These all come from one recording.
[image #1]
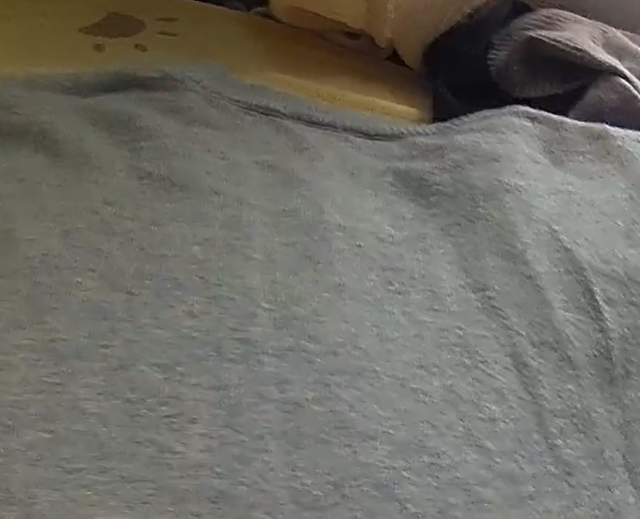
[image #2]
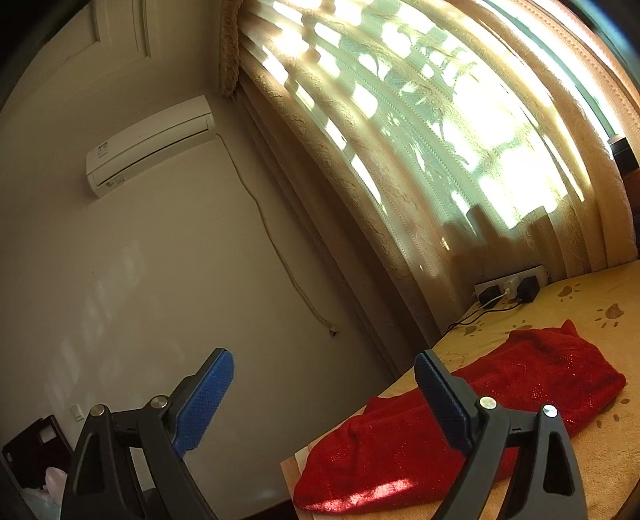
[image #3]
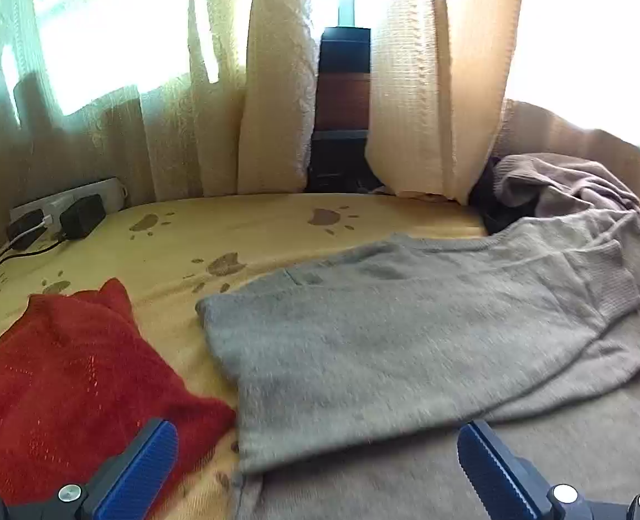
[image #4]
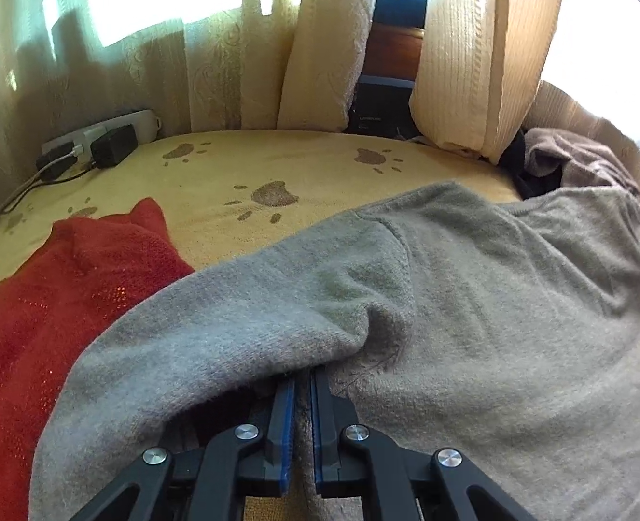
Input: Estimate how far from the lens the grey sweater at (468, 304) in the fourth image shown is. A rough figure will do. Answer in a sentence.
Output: The grey sweater at (468, 304) in the fourth image shown sits about 17 centimeters away.
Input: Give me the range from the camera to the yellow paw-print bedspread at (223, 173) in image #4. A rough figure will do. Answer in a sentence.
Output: The depth is 28 centimeters.
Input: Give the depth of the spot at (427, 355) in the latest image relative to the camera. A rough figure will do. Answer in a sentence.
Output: Its depth is about 14 centimeters.
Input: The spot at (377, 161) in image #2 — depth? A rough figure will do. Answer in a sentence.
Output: I'd estimate 66 centimeters.
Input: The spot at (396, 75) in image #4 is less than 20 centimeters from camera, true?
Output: no
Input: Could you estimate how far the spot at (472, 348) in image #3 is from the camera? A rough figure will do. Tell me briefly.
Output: About 22 centimeters from the camera.
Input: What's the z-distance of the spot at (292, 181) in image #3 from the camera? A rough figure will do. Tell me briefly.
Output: 43 centimeters from the camera.
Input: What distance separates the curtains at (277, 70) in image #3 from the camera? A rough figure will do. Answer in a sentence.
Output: It's 31 centimeters away.
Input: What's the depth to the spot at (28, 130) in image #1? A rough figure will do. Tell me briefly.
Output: Roughly 20 centimeters from the viewpoint.
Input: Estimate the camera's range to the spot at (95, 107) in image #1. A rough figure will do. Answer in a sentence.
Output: It's 23 centimeters away.
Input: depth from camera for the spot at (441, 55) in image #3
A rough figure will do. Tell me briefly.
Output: Maybe 27 centimeters.
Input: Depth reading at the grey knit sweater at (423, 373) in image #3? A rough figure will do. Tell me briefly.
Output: Approximately 20 centimeters.
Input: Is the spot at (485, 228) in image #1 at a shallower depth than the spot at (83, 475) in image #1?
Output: no
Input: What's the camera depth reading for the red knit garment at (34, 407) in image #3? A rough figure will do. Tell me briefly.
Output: Looks like 14 centimeters.
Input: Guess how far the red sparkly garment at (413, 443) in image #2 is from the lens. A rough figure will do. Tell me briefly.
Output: 27 centimeters, roughly.
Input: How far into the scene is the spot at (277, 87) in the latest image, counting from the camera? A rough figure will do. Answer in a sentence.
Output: That's 32 centimeters.
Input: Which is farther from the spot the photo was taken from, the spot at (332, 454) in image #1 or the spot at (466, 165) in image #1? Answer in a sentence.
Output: That's the spot at (466, 165) in image #1.
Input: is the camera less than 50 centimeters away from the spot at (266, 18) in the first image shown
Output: yes
